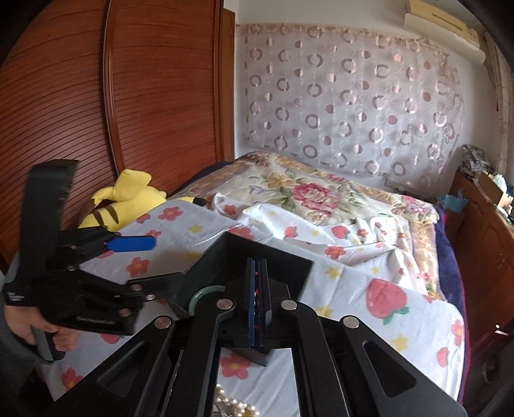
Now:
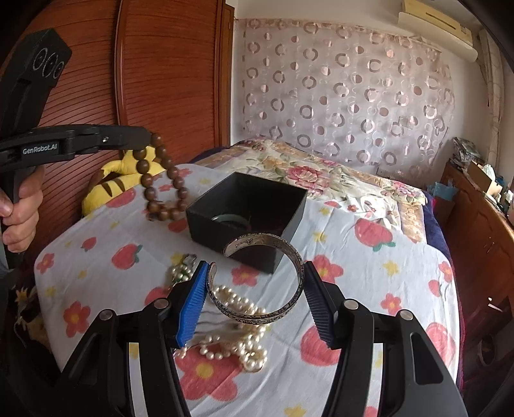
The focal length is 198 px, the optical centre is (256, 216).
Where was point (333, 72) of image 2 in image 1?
[339, 78]
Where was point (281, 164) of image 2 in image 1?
[286, 181]
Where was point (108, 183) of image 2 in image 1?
[99, 211]
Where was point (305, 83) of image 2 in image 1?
[311, 90]
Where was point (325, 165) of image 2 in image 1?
[333, 181]
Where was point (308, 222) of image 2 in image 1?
[312, 292]
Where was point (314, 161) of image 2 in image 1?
[321, 177]
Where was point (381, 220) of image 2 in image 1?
[393, 253]
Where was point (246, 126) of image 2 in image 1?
[250, 136]
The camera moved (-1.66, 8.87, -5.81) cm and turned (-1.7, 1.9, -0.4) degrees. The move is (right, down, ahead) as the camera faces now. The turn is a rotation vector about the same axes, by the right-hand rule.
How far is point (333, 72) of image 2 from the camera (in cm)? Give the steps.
Same point in image 1: (339, 78)
Lens distortion: too large to triangulate
Depth by eye ≈ 141.3 cm
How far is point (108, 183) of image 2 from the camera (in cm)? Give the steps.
Same point in image 1: (99, 211)
Lens distortion: too large to triangulate
Depth by eye ≈ 56.8 cm
